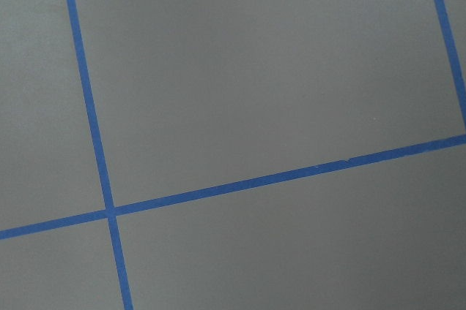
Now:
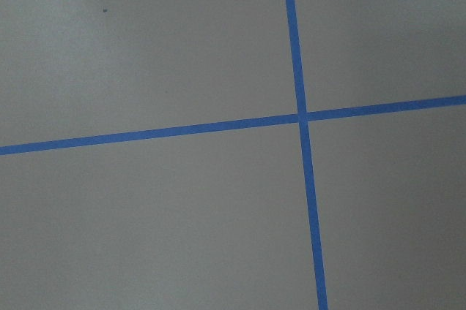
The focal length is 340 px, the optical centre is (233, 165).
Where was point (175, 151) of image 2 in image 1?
out of view
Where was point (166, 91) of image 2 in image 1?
out of view
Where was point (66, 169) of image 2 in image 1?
out of view
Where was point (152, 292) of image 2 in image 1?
out of view
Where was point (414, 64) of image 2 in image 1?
[215, 148]
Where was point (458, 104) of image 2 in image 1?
[260, 183]
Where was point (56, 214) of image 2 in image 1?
out of view
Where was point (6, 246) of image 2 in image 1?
out of view
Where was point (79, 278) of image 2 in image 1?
out of view
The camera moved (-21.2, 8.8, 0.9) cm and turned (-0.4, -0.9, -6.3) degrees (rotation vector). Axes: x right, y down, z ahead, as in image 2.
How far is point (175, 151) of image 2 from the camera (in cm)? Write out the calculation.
Match in image 1: out of view, so can't triangulate
Estimated depth ≈ 39.4 cm
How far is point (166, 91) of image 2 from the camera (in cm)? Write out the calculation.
Match in image 1: out of view, so can't triangulate
Estimated depth ≈ 39.7 cm
